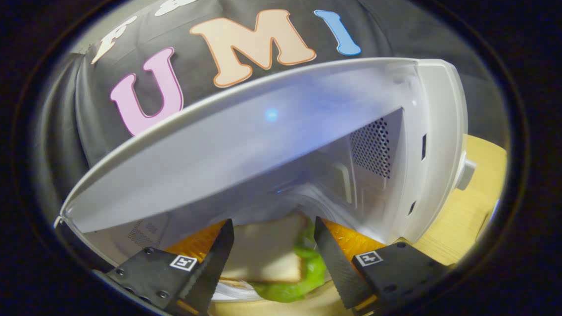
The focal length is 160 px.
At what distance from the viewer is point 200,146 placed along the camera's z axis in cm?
5.0

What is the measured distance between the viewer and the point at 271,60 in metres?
0.408

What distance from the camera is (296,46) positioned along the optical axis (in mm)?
409

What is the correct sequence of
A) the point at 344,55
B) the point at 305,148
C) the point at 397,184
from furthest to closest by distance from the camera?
the point at 344,55 → the point at 397,184 → the point at 305,148

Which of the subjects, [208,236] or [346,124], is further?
[208,236]

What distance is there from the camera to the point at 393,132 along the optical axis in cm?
8.8

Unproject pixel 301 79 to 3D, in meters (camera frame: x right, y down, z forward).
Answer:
(0.008, -0.033, 0.052)

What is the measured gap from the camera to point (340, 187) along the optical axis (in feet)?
0.650

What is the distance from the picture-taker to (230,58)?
372mm

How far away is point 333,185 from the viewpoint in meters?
0.220

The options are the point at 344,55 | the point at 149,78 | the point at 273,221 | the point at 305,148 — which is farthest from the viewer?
the point at 344,55

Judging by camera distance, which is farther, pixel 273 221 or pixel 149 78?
pixel 149 78

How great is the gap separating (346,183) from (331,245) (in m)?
0.098

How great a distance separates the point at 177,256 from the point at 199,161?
0.076 metres

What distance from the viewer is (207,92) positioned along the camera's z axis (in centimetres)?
39.1

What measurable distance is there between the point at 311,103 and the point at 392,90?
6.1 cm

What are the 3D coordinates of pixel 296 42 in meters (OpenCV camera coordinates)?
(0.063, -0.450, 0.403)

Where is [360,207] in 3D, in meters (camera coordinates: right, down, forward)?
(0.096, 0.068, 0.164)

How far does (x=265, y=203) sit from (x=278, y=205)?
2.4 centimetres

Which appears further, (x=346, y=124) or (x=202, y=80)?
(x=202, y=80)

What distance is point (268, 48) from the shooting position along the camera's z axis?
39.0cm

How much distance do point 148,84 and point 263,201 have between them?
1.685 ft

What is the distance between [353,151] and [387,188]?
0.172 feet
